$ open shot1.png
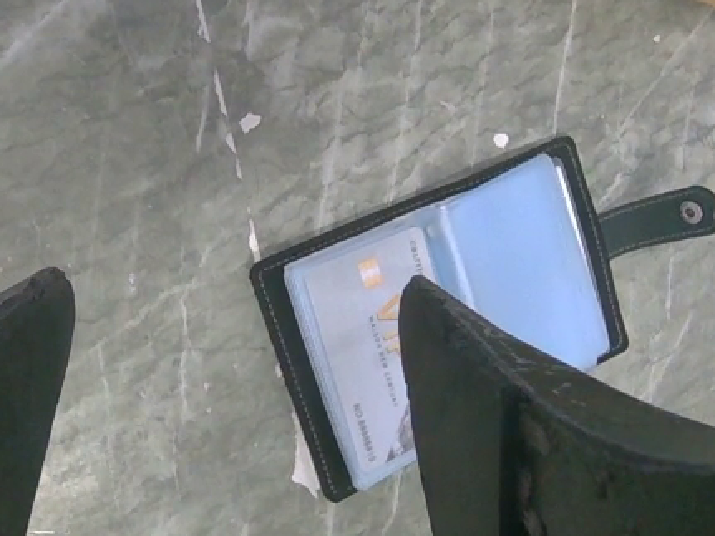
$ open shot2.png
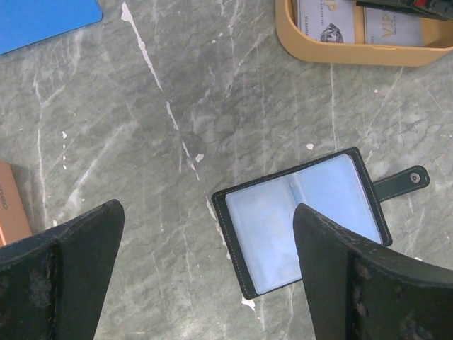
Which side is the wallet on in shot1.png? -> right
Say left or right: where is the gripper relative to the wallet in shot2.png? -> left
